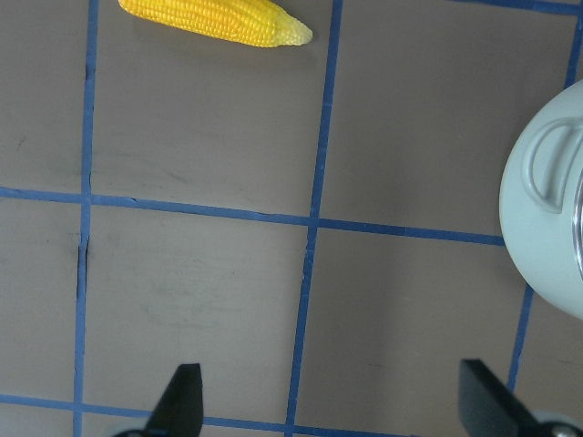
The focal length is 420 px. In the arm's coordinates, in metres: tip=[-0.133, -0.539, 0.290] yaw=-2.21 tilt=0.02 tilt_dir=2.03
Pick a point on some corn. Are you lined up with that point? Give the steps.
Corn: pixel (214, 20)
Where the gripper would land: (308, 240)
Error right in the picture ≈ -0.084 m
Error up in the picture ≈ 0.210 m
Picture right, in the arm's axes = (cos(yaw), sin(yaw)) = (cos(-2.21), sin(-2.21)) = (-0.597, -0.803)
Picture up, in the arm's axes = (-sin(yaw), cos(yaw)) = (0.803, -0.597)
Move = error right · picture right + error up · picture up = -0.084 · (-0.597, -0.803) + 0.210 · (0.803, -0.597) = (0.219, -0.058) m
New position = tip + move = (-0.133, -0.539) + (0.219, -0.058) = (0.086, -0.597) m
Distance to move = √(0.219² + (-0.058)²) = 0.227 m
Lined up (within 0.02 m)? 0.227 ≥ 0.02, so no
